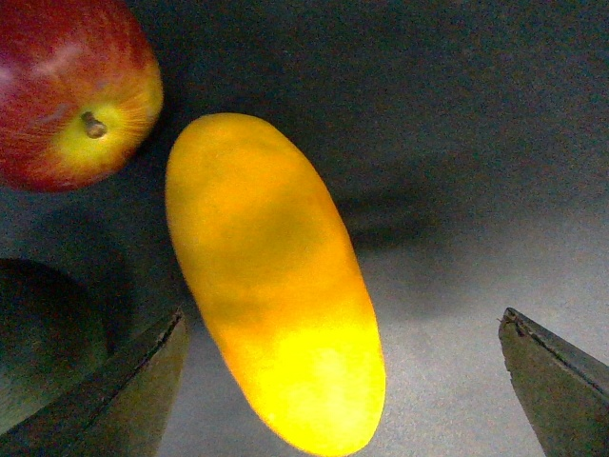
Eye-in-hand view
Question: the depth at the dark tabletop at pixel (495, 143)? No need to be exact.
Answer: 152 mm.

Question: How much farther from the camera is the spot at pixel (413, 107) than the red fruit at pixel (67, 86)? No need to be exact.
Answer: 53 mm.

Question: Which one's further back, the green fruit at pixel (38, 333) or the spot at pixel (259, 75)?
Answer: The spot at pixel (259, 75).

